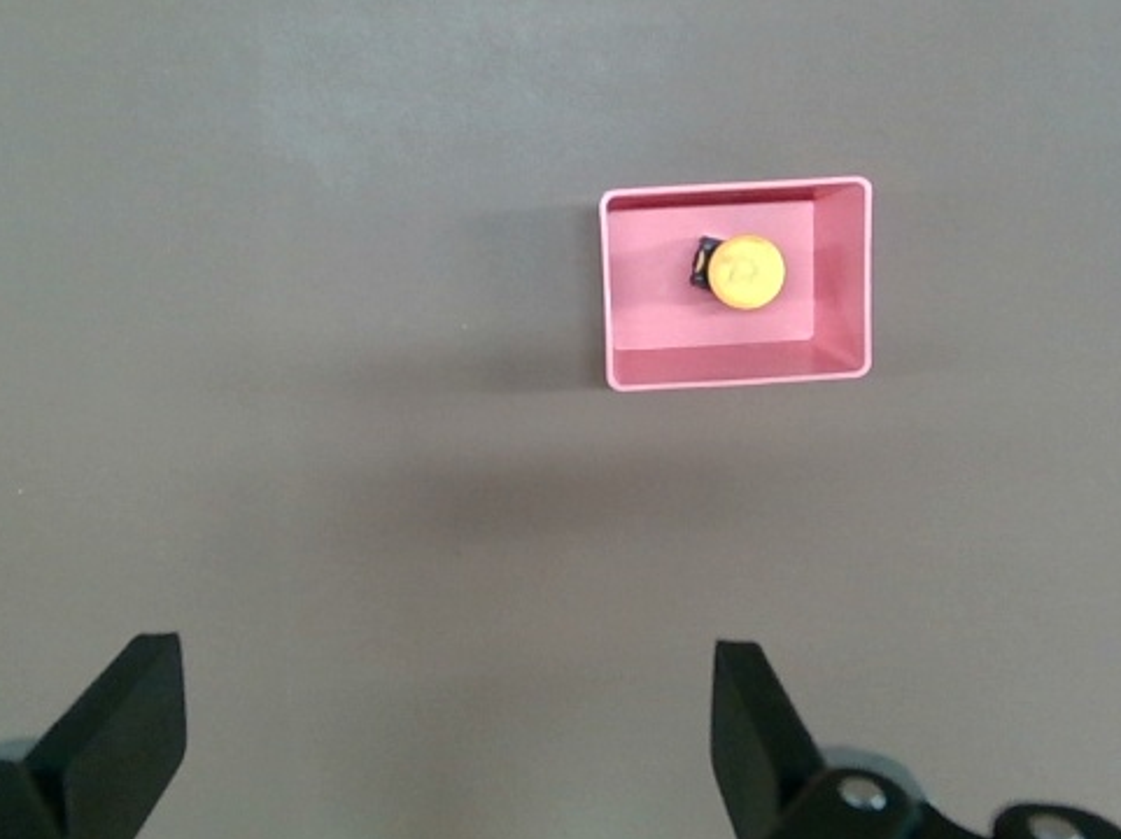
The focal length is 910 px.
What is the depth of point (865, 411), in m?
0.57
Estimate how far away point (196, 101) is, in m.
0.54
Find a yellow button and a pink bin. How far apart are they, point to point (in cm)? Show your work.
Yellow button: at (746, 271), depth ≈ 46.9 cm
Pink bin: at (674, 336), depth ≈ 55.7 cm
Gap across the image ≈ 4.1 cm
Depth gap = 55.7 − 46.9 = 8.8 cm
Distance = √(gap across the image² + depth gap²) = √(4.1² + 8.8²) = 9.7 cm
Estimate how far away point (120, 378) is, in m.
0.56
